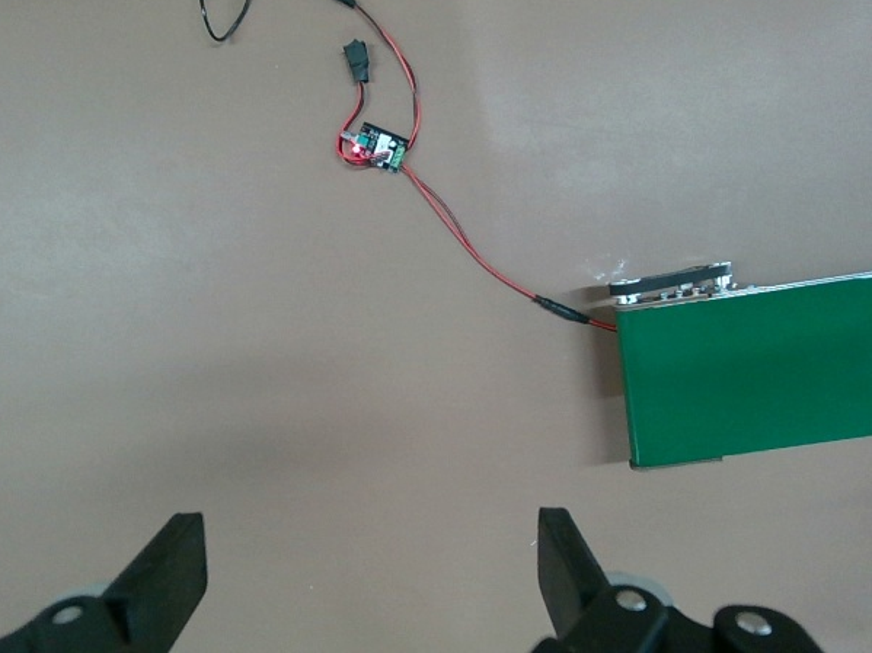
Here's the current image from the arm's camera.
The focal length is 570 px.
Given the gripper's current pointing direction, how far ahead of the fingertips is the small circuit board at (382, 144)?
A. 403mm B. 278mm C. 584mm D. 847mm
-> A.
tell me up or down in the wrist image to point at the small circuit board
A. up B. down
-> A.
